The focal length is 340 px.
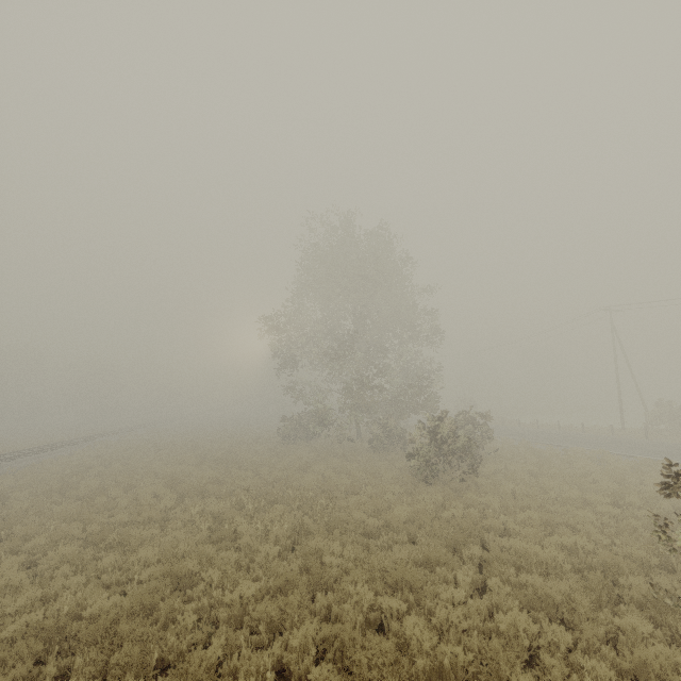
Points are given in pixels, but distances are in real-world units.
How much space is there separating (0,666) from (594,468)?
20.6 m

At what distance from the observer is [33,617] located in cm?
604

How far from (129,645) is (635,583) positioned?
933 cm

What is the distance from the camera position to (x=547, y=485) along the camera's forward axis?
1354 centimetres

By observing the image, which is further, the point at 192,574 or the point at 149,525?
the point at 149,525

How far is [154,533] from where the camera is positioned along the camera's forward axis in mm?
10805

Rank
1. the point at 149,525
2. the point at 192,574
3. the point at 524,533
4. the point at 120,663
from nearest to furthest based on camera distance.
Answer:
the point at 120,663, the point at 192,574, the point at 524,533, the point at 149,525

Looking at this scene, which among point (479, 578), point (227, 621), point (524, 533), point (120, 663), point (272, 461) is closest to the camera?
point (120, 663)

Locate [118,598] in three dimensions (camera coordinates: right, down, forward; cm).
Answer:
(-451, 525, 692)

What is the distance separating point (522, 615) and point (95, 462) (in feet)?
83.4

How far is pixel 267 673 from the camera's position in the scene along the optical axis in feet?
16.0

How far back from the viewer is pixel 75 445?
29.5 meters

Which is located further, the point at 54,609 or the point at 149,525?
the point at 149,525

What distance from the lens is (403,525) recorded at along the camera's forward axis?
10.5m

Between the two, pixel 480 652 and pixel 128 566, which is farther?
pixel 128 566

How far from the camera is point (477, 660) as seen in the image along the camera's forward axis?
5191 mm

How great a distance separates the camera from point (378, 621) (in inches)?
251

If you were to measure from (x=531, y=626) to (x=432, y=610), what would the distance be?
1783 millimetres

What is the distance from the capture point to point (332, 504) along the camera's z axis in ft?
37.6

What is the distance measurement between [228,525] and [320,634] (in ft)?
17.5
